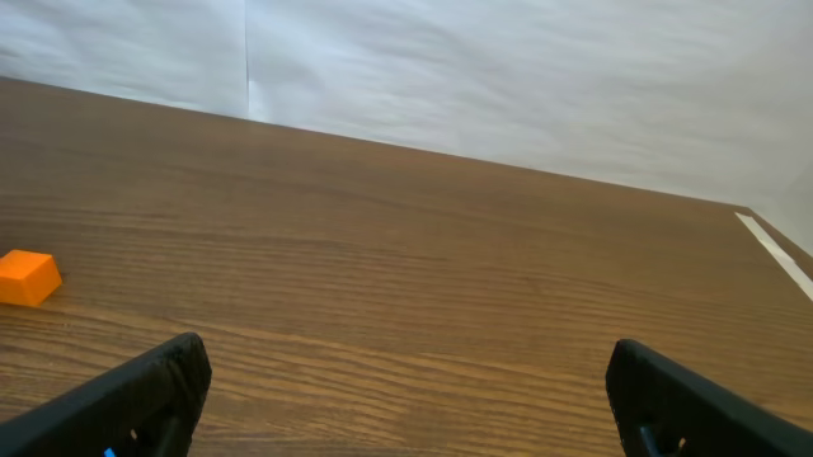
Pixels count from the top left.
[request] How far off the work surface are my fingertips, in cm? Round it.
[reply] 17 cm
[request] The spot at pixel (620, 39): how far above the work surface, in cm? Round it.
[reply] 20 cm
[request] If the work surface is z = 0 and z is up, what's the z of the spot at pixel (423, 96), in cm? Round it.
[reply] 8 cm
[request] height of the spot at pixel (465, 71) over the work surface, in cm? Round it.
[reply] 12 cm
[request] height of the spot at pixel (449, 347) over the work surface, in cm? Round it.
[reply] 0 cm
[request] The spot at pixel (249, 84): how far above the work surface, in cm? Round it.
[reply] 5 cm
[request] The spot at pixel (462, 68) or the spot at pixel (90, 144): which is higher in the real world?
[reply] the spot at pixel (462, 68)
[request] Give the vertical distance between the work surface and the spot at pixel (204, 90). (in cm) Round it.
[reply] 3 cm
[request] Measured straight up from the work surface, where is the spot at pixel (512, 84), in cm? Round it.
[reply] 12 cm
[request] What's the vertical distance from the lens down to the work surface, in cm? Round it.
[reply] 24 cm
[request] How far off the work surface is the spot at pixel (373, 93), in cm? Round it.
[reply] 7 cm
